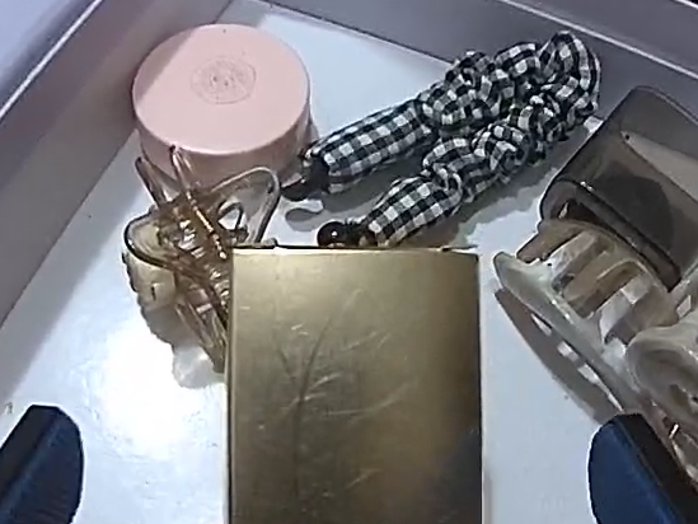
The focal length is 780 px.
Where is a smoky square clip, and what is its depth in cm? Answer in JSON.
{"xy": [651, 176], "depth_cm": 19.5}
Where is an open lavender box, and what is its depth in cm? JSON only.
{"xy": [671, 43], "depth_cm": 21.8}
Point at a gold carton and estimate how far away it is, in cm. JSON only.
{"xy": [355, 519], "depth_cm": 12.6}
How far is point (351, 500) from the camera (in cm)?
12.7
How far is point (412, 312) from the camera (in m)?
0.135
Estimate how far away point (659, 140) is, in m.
0.198
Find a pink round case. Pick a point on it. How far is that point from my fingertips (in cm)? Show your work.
Where the fingertips would meet: at (327, 412), depth ≈ 13.1 cm
Pink round case: at (219, 99), depth ≈ 21.4 cm
Ahead = object depth - fingertip depth = 21.4 - 13.1 = 8.3 cm
Right of the fingertips ≈ -3.0 cm
Down from the fingertips ≈ -6.5 cm
Total distance = √(ahead² + right² + down²) = √(8.3² + (-3.0)² + (-6.5)²) = 11.0 cm
